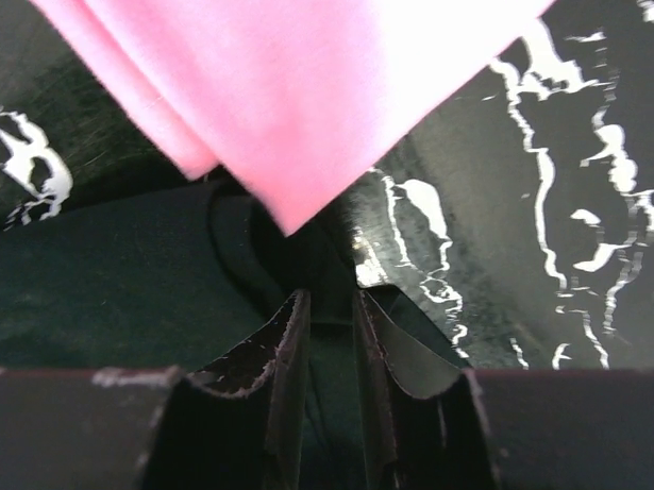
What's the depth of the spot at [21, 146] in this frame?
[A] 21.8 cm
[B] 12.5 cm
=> [B] 12.5 cm
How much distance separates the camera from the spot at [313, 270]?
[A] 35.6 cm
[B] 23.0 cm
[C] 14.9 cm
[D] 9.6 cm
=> [C] 14.9 cm
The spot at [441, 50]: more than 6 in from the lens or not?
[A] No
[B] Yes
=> [A] No
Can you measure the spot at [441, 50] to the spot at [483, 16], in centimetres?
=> 1.4 cm.
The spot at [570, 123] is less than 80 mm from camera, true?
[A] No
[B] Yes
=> [A] No
